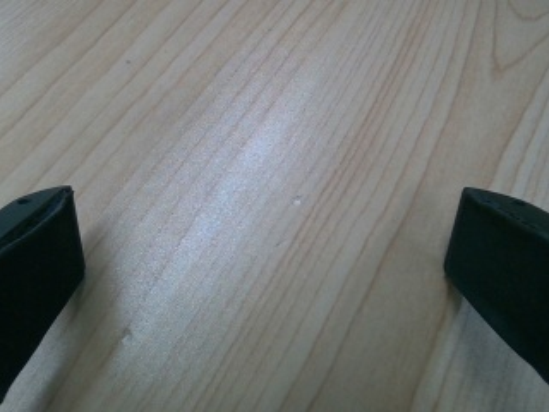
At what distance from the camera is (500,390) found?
0.09m

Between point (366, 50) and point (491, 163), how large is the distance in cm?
5.4

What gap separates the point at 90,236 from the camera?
9.6 centimetres

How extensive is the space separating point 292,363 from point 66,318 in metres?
0.06

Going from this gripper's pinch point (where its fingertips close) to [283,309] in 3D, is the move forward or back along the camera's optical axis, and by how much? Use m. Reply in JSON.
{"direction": "back", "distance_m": 0.017}

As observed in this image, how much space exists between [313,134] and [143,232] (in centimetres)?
5.8

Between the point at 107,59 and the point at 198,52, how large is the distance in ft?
0.10

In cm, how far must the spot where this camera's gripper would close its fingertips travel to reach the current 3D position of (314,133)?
2.8

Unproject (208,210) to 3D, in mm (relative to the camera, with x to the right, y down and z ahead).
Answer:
(-18, 1, 102)

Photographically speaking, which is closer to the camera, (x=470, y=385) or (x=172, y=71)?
(x=470, y=385)

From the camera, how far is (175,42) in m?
0.12

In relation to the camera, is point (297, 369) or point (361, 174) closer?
point (297, 369)

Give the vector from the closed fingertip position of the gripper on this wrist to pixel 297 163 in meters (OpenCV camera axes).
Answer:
(0.007, -0.014, -0.001)

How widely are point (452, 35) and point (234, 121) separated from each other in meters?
0.09

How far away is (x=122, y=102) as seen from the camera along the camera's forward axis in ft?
0.37

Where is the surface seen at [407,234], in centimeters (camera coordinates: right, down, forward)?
(3.6, 0.8, 10.6)

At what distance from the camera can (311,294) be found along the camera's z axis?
9.7 centimetres

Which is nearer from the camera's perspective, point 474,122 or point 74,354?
point 74,354

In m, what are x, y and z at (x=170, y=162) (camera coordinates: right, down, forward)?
(-0.030, -0.013, 0.107)

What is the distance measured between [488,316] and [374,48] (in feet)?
0.30

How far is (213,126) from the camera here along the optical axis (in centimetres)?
11.3

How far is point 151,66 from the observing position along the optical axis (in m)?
0.12

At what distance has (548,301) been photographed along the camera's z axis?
6.8 centimetres

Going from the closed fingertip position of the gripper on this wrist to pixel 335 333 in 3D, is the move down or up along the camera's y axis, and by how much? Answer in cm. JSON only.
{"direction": "down", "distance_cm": 3.0}

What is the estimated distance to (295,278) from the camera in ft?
0.32
